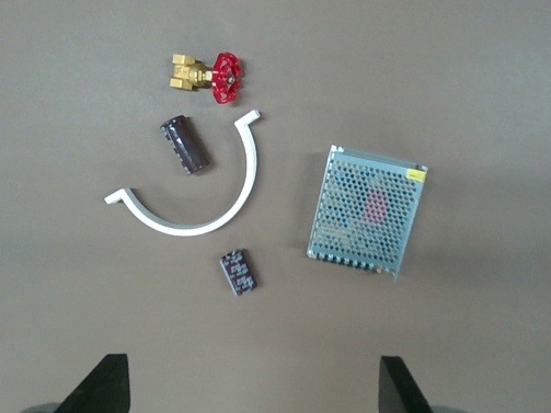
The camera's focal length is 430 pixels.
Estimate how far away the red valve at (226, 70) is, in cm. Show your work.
Actual size ≈ 4.8 cm
Opposite edges: (224, 102), (228, 53)
Apparent size = √((228 − 224)² + (102 − 53)²) = 49 px
Depth = focal length × actual size ÷ apparent size = 430 × 4.8 ÷ 49 = 42.1 cm
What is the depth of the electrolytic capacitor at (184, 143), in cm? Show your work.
Actual size ≈ 6.1 cm
Opposite edges: (171, 120), (200, 170)
Apparent size = √((200 − 171)² + (170 − 120)²) = 58 px
Depth = focal length × actual size ÷ apparent size = 430 × 6.1 ÷ 58 = 45.2 cm
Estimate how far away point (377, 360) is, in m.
0.524
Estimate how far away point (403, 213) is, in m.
0.450
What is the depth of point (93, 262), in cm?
52.0
